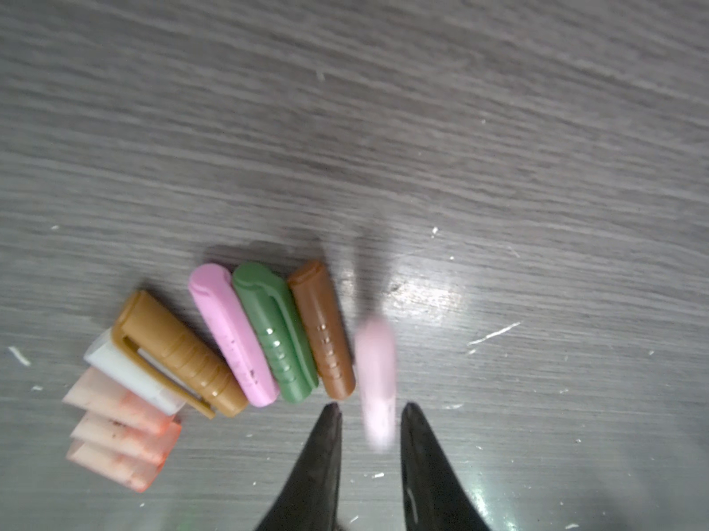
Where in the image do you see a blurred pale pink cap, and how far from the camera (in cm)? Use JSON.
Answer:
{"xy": [376, 367], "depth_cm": 12.0}

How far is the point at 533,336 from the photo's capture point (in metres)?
0.127

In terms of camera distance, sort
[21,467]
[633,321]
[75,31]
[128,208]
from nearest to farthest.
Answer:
[75,31] → [128,208] → [633,321] → [21,467]

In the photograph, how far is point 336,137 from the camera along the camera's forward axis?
3.27 inches

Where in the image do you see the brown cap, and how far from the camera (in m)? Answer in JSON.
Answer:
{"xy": [321, 331], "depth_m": 0.104}

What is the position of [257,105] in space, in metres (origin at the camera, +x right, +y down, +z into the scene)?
(-0.025, -0.040, 0.078)

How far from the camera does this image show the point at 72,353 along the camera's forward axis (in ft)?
0.398

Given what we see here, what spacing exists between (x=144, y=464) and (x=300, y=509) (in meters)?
0.131

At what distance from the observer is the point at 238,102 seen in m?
0.078

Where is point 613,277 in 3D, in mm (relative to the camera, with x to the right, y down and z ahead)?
(102, 4, 112)

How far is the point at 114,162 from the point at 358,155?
2.68 inches

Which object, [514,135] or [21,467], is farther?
[21,467]

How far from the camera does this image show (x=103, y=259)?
0.329 feet

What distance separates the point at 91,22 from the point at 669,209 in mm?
176

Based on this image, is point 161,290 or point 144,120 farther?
point 161,290

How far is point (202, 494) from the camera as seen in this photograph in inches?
7.18

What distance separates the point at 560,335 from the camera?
0.127 meters

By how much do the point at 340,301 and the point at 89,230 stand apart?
0.268ft

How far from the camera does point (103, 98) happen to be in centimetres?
7.6
